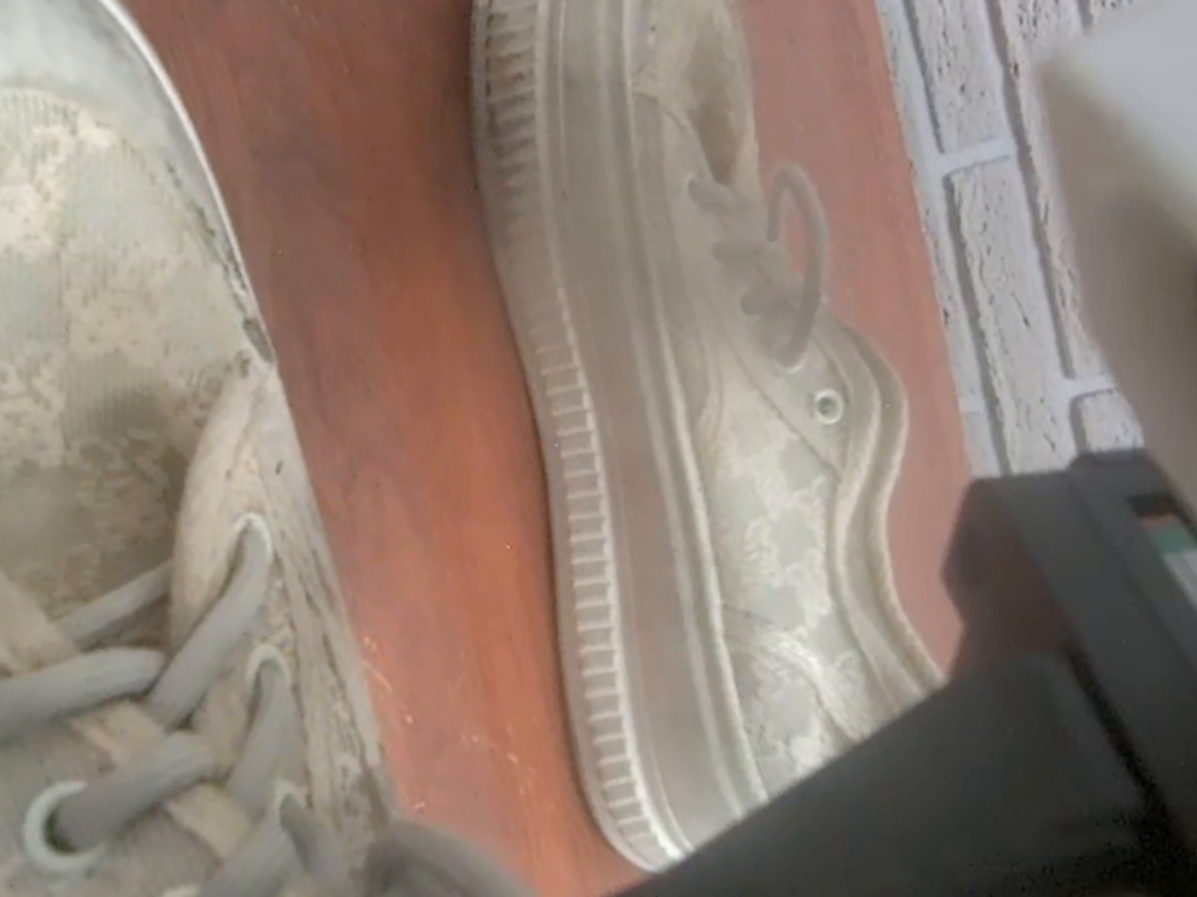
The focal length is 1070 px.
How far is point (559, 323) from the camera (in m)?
0.262
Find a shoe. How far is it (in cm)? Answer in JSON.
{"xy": [722, 412], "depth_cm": 25.2}
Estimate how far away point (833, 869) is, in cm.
10.6
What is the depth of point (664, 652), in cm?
25.5
